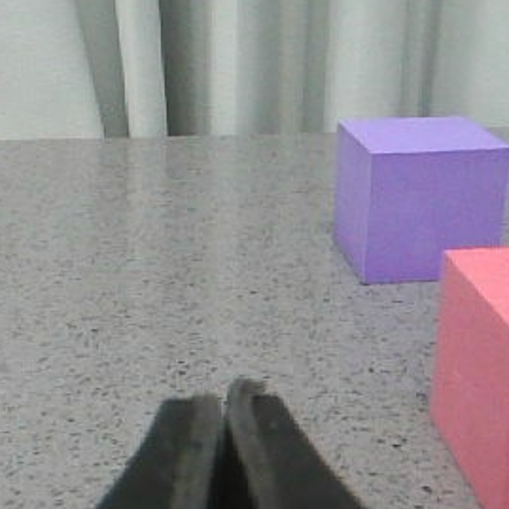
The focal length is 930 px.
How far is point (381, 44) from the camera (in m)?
0.653
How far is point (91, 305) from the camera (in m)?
0.389
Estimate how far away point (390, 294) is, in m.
0.396
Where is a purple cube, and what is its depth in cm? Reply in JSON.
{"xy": [421, 180], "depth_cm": 39.1}
